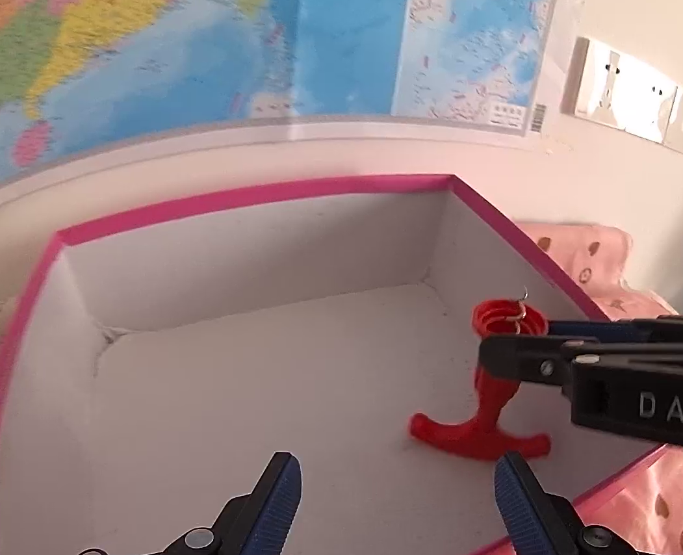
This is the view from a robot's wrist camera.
<question>From the camera, how far is the spot at (253, 265)? Answer in a sentence.</question>
<answer>The spot at (253, 265) sits about 291 mm away.</answer>
<question>Does the spot at (624, 58) or the spot at (567, 463) sit farther from the camera? Answer in a sentence.</question>
<answer>That would be the spot at (624, 58).</answer>
<question>From where the camera is, is the spot at (97, 496) the more distant one compared to the spot at (226, 179)?</question>
<answer>No.</answer>
<question>how far is it the spot at (624, 58) to the spot at (97, 496)
Tell me briefly.</question>
<answer>Estimated: 567 mm.</answer>
<question>Guess how far the spot at (498, 192) is from the lens. Answer in a sentence.</question>
<answer>The camera is 358 mm from the spot at (498, 192).</answer>
